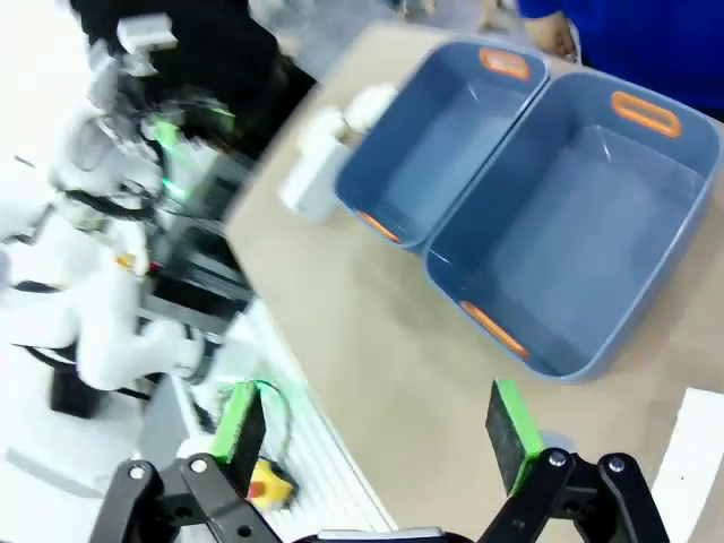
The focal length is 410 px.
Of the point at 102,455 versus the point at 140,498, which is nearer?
the point at 140,498

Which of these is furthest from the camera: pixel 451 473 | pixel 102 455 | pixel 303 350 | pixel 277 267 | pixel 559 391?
pixel 102 455

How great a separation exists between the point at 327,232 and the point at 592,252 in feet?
1.364

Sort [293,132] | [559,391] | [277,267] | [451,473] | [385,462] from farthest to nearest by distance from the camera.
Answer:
1. [293,132]
2. [277,267]
3. [385,462]
4. [451,473]
5. [559,391]

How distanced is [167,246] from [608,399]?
5.670ft

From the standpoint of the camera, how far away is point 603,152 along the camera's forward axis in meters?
0.390

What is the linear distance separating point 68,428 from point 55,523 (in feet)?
1.758

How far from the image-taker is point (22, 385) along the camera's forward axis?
1519 mm

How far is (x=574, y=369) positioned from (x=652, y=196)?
196 millimetres

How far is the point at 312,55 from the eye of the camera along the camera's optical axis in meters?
2.702

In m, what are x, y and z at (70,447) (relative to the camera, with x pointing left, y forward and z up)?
(1.454, 1.556, -0.834)

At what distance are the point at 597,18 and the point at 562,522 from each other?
24.56 inches

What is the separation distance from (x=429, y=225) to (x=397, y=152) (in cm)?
12.4

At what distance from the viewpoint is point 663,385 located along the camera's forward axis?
0.949ft

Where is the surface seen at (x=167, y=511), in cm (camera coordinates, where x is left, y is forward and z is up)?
(5.0, 8.5, -5.9)

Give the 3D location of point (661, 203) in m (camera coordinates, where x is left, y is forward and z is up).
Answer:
(-0.301, 0.334, 0.077)

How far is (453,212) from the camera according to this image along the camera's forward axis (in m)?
0.390

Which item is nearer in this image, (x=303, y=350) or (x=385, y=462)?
(x=385, y=462)

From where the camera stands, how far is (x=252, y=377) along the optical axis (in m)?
0.886

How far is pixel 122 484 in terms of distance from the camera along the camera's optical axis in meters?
0.079

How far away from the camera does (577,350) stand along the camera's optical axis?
0.353 meters

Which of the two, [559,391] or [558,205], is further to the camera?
[558,205]

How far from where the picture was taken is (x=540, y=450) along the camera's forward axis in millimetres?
95
